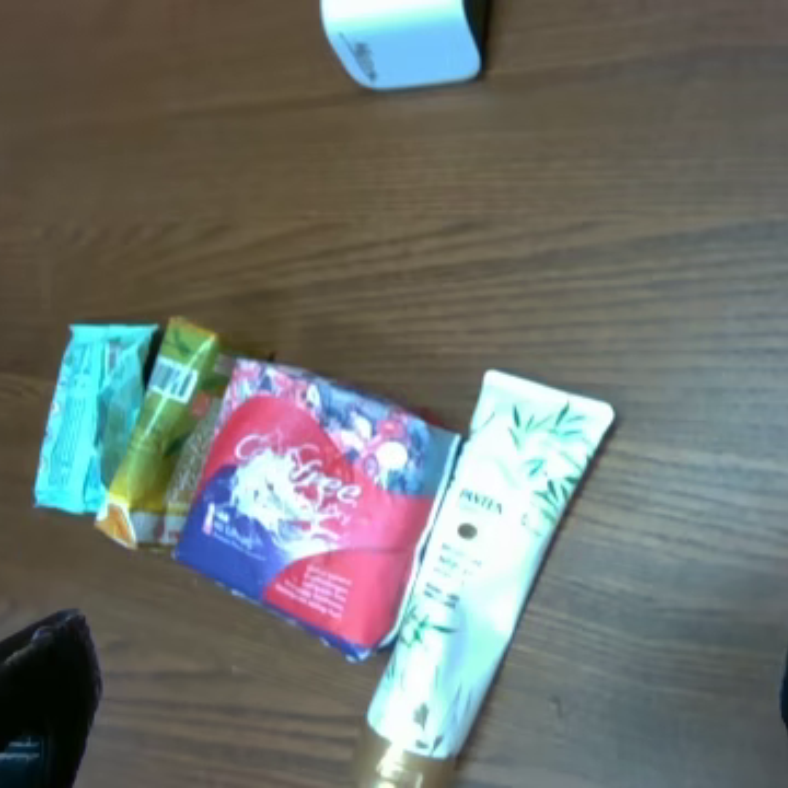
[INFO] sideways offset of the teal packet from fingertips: Left by 8.8 inches
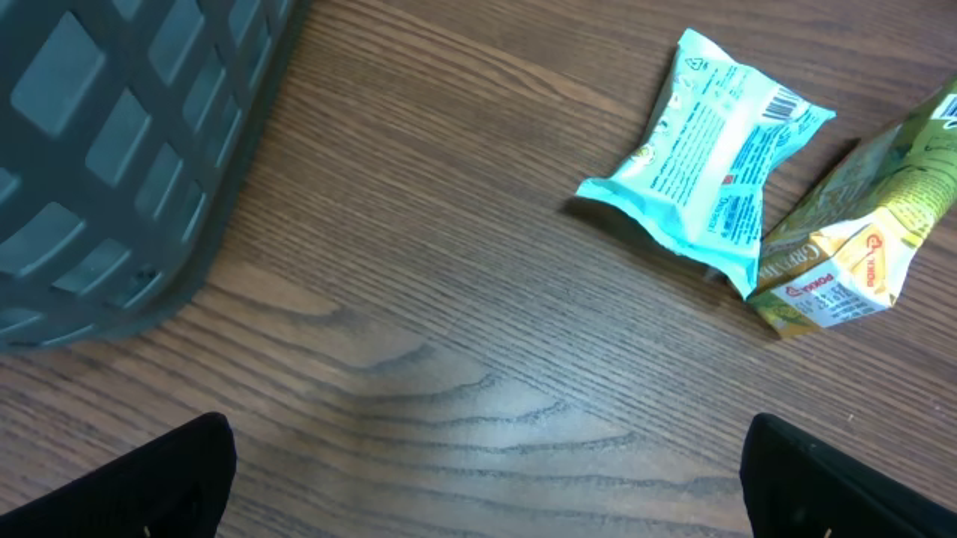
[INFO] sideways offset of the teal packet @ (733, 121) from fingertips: Right by 4.7 inches
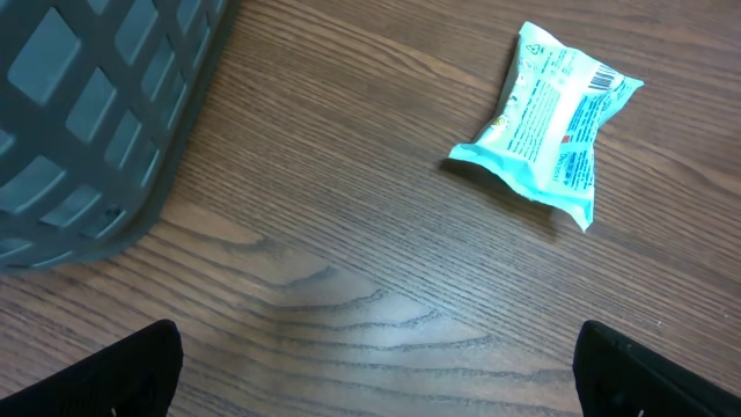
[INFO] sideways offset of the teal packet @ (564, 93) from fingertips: Right by 4.6 inches
